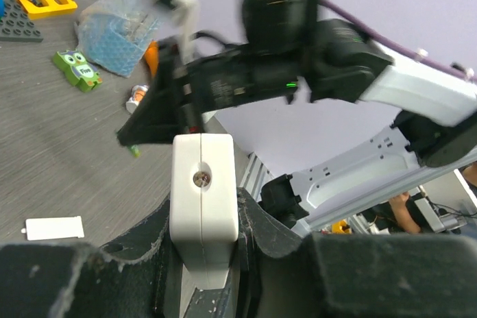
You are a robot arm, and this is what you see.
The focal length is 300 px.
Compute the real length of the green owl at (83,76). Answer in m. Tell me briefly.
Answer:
The real-world length of the green owl at (83,76) comes to approximately 0.073 m.
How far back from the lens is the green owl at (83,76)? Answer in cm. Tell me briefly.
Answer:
The range from the camera to the green owl at (83,76) is 46.8 cm.
